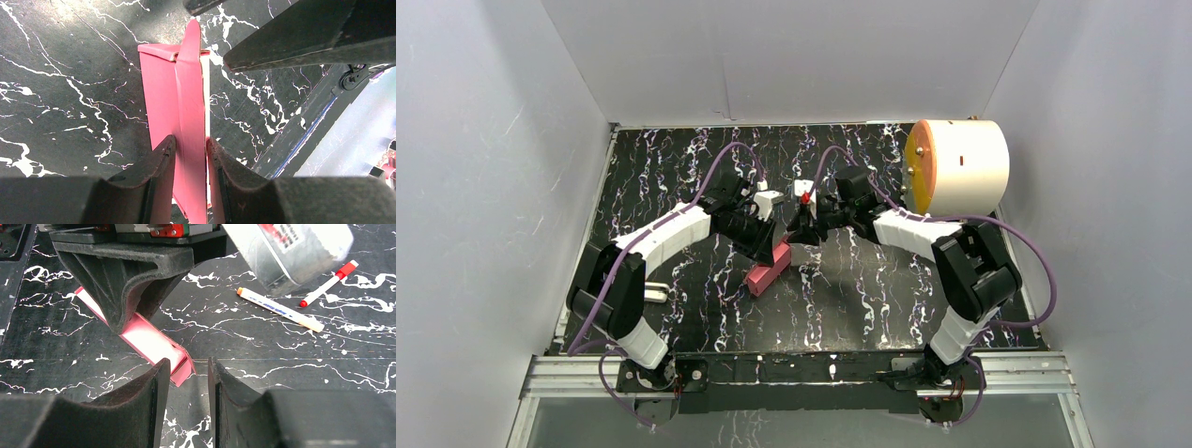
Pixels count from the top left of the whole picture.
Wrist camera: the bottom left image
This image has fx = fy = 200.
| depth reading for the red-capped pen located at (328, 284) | 285 millimeters |
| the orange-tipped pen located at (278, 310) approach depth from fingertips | 119 millimeters |
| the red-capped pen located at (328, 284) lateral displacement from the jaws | 195 millimeters to the right |
